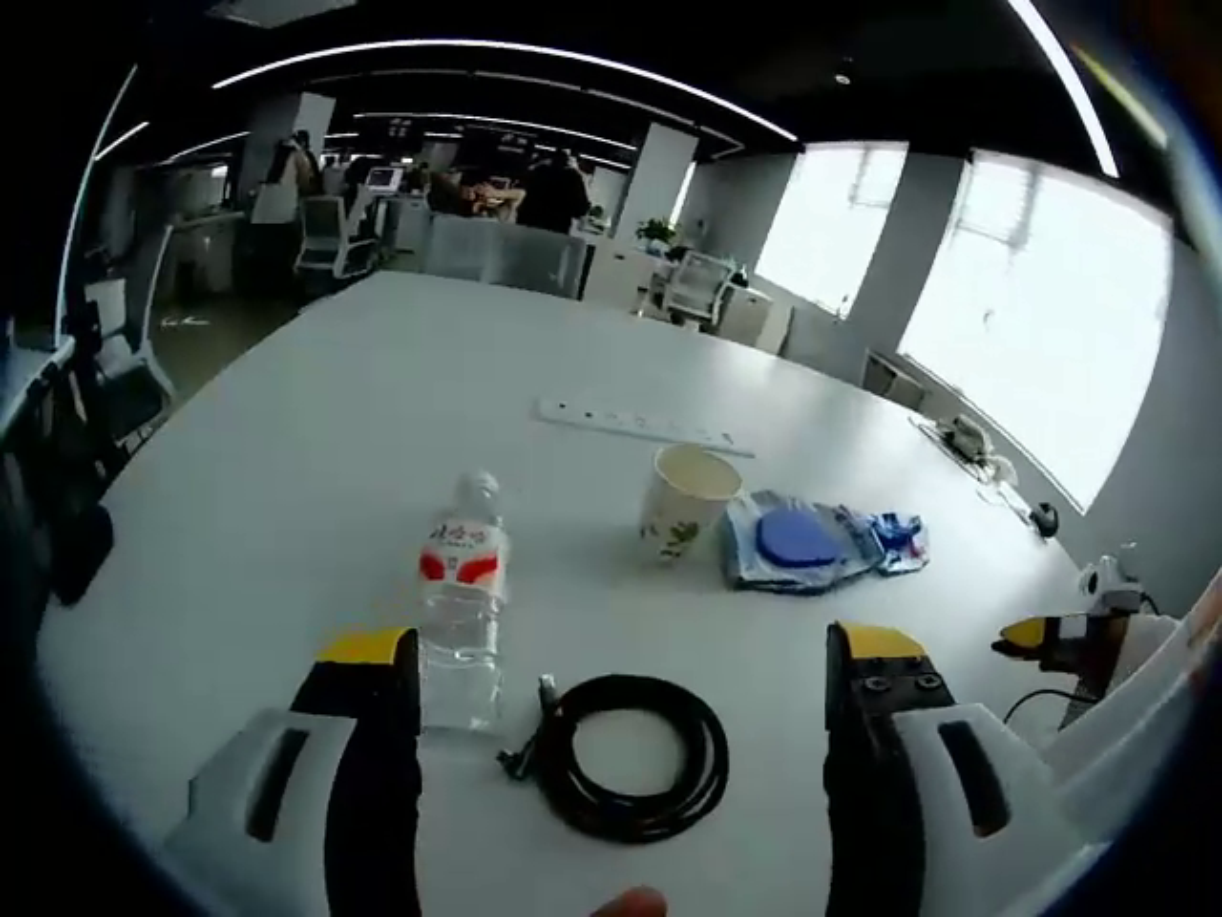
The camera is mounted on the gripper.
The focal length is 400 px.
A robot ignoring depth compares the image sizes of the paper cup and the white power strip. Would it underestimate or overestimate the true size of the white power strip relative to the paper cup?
Underestimate
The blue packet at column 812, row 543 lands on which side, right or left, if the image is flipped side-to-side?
Left
